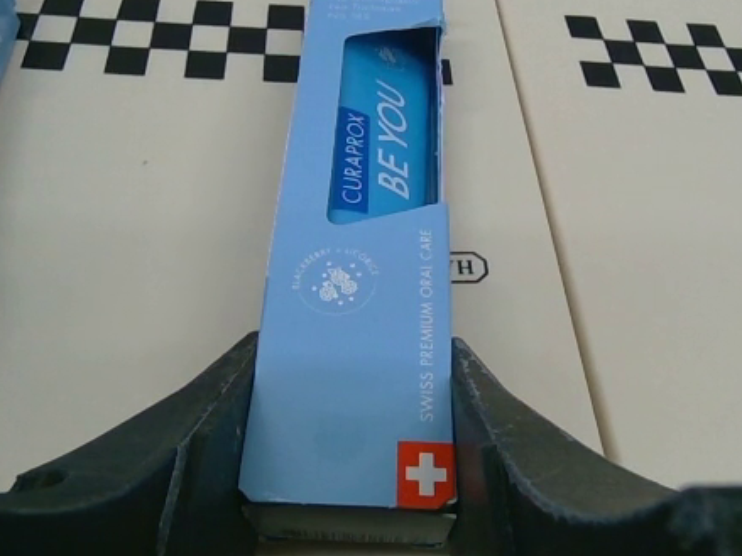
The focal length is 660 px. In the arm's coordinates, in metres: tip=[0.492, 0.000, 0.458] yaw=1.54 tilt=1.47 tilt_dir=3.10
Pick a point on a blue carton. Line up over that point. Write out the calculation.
Blue carton: pixel (350, 426)
Going straight down, the gripper lands at: (356, 345)
Gap right in the image ~ -0.002 m
Gap up in the image ~ -0.026 m
Image right, in the arm's axes = (cos(yaw), sin(yaw)) = (cos(1.54), sin(1.54)) = (0.031, 1.000)
Image up, in the arm's axes = (-sin(yaw), cos(yaw)) = (-1.000, 0.031)
Move = gap right * image right + gap up * image up = -0.002 * (0.031, 1.000) + (-0.026) * (-1.000, 0.031) = (0.026, -0.003) m
Goal = tip + move = (0.492, 0.000) + (0.026, -0.003) = (0.518, -0.003) m
Length of the move = sqrt(0.026**2 + (-0.003)**2) = 0.026 m
Already lined up (within 0.02 m)? 0.026 >= 0.02, so no
